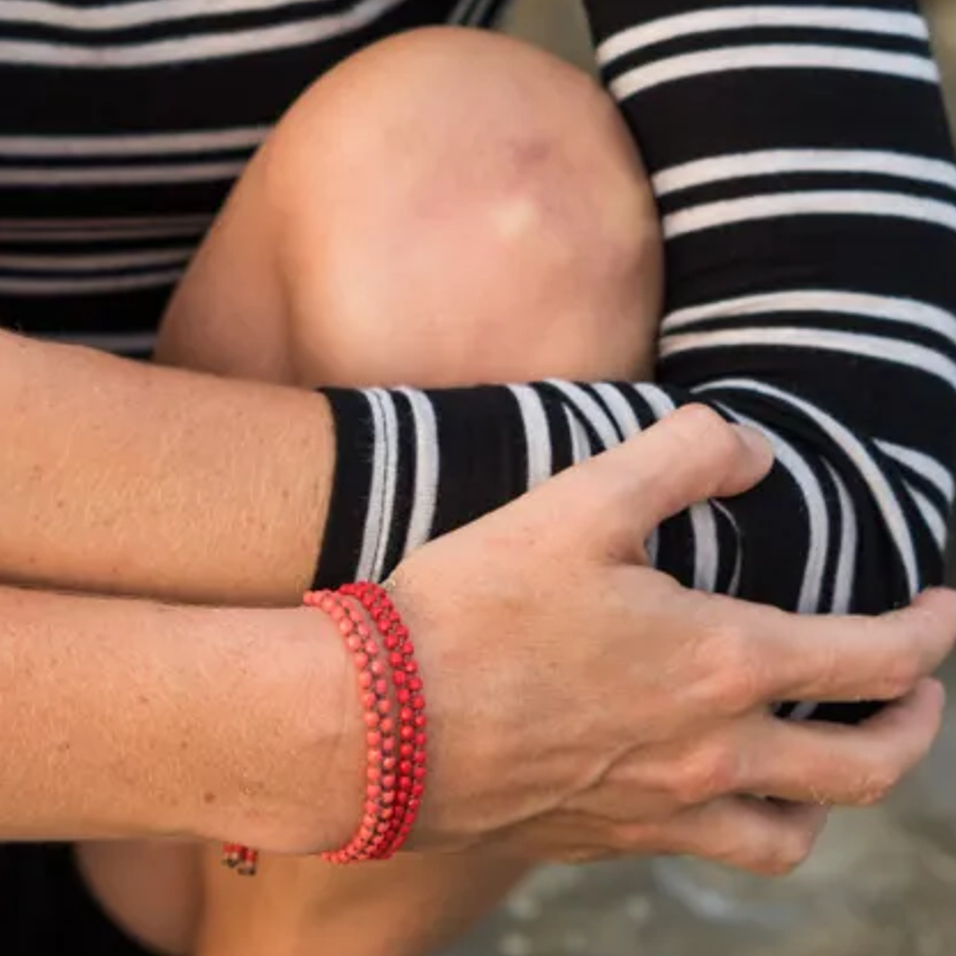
The physical width of the stacked bracelet at (380, 722) comes out to 67 mm.
The camera sees the stacked bracelet at (380, 722) at a depth of 854 mm.
